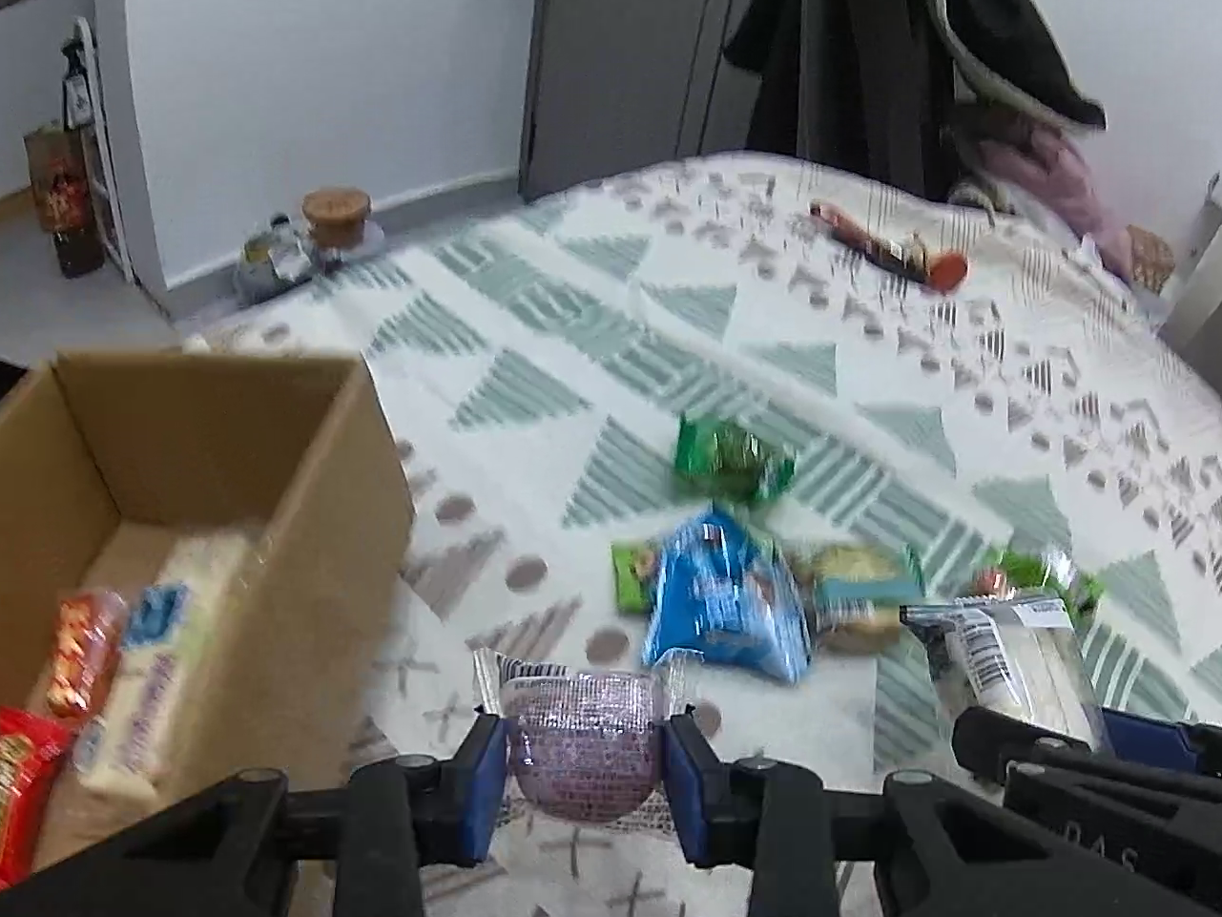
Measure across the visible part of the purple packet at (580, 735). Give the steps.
Actual size ≈ 3.3 cm
Endpoints: (579, 824), (582, 672)
Apparent size = √((582 − 579)² + (824 − 672)²) = 152 px
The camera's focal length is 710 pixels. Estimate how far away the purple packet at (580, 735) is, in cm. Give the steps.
Depth = focal length × actual size ÷ apparent size = 710 × 3.3 ÷ 152 = 15.4 cm
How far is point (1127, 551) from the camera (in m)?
0.331
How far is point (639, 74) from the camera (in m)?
1.239
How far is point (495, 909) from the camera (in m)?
0.202
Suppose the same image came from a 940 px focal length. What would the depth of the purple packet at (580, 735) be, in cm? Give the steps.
Depth = focal length × actual size ÷ apparent size = 940 × 3.3 ÷ 152 = 20.4 cm
